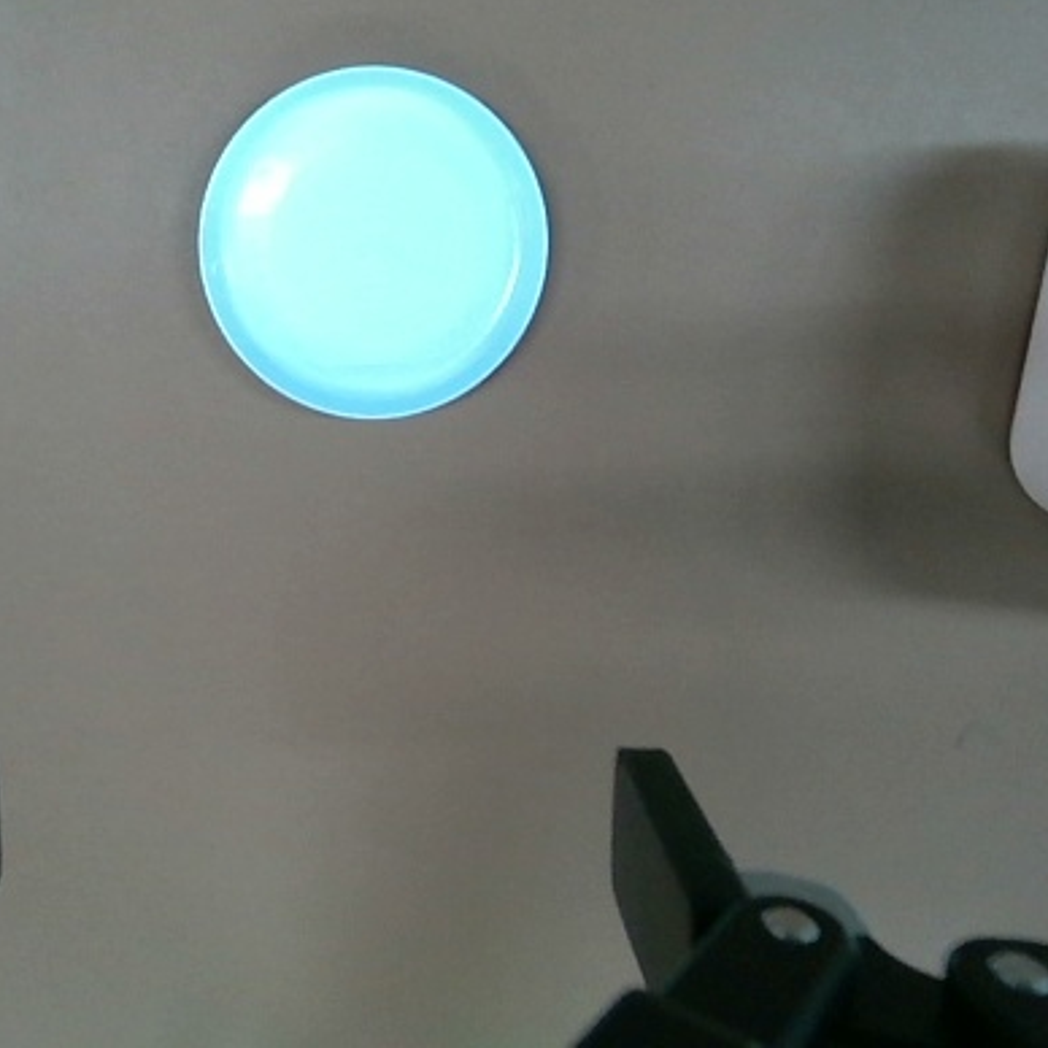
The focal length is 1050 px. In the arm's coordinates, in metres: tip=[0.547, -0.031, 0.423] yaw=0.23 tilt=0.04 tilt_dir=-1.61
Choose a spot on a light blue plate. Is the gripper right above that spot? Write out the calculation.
Light blue plate: at (371, 217)
Where the gripper would land: (360, 427)
Gap right in the image ~ 0.008 m
Gap up in the image ~ 0.115 m
Image right, in the arm's axes = (cos(yaw), sin(yaw)) = (cos(0.23), sin(0.23)) = (0.974, 0.228)
Image up, in the arm's axes = (-sin(yaw), cos(yaw)) = (-0.228, 0.974)
Move = gap right * image right + gap up * image up = 0.008 * (0.974, 0.228) + 0.115 * (-0.228, 0.974) = (-0.018, 0.114) m
Target = tip + move = (0.547, -0.031) + (-0.018, 0.114) = (0.529, 0.083) m
Distance to move = sqrt((-0.018)**2 + 0.114**2) = 0.115 m
Lined up (within 0.02 m)? 0.115 >= 0.02, so no
